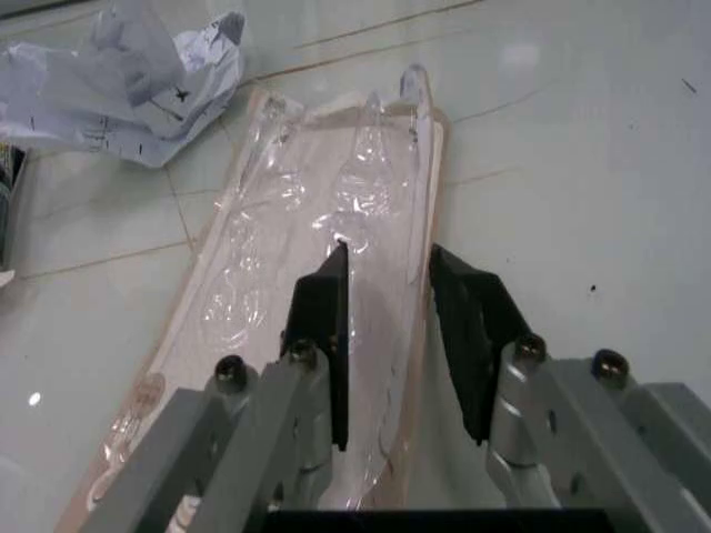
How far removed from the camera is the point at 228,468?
64mm

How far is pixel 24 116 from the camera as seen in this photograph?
0.597ft

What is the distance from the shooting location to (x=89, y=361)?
152 millimetres

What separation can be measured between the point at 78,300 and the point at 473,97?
0.214 m

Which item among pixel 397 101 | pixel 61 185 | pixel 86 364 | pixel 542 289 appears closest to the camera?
pixel 542 289

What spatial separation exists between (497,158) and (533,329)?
6.9 centimetres

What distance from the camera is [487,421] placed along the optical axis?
0.097m

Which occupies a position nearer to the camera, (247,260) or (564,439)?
(564,439)

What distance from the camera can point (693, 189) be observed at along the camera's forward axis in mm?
132

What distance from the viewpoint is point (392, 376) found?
0.121 meters

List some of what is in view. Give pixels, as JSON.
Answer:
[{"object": "clear blister pack", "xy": [364, 189]}]

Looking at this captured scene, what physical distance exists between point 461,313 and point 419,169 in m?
0.066

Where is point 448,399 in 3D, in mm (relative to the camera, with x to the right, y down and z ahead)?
(32, 31, 118)

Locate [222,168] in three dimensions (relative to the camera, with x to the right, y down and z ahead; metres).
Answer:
(-0.074, -0.044, 0.206)

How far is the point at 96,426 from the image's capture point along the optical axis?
0.134 m

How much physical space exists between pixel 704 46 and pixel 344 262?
0.646ft

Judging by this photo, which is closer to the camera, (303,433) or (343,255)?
(303,433)

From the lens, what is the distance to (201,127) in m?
0.224
